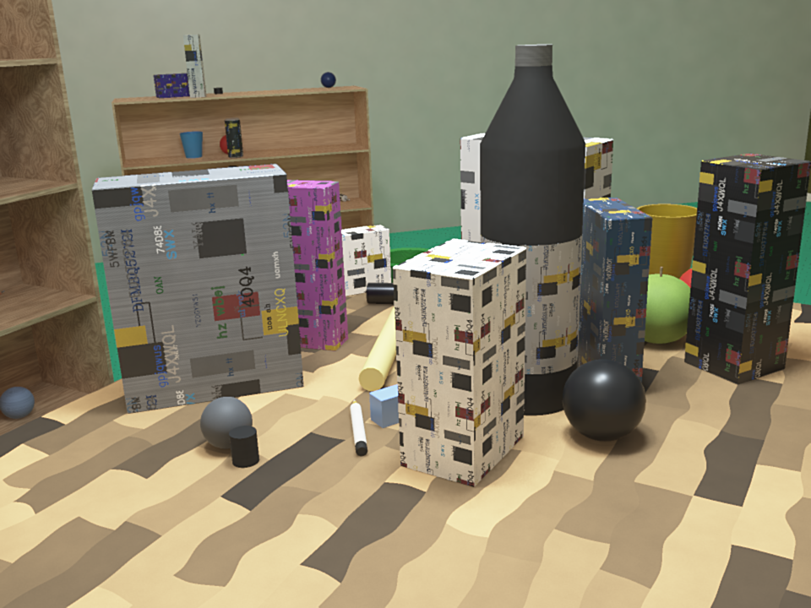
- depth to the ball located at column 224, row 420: 26 inches
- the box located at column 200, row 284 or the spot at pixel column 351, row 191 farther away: The spot at pixel column 351, row 191
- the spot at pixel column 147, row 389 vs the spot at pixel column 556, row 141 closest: The spot at pixel column 556, row 141
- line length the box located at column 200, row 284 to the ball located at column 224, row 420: 5 inches
